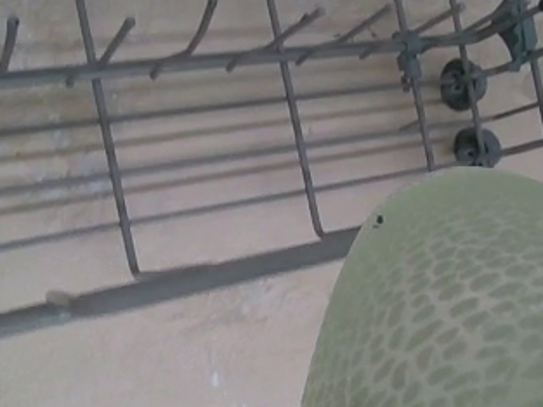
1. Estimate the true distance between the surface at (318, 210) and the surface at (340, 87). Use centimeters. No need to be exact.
approx. 8 centimeters
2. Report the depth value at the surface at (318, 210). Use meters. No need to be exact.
approx. 0.43 meters
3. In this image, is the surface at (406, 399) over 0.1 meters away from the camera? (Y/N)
N
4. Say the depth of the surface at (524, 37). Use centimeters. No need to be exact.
approx. 41 centimeters
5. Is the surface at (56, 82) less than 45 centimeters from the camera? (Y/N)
Y
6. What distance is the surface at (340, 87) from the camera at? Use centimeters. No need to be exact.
approx. 45 centimeters
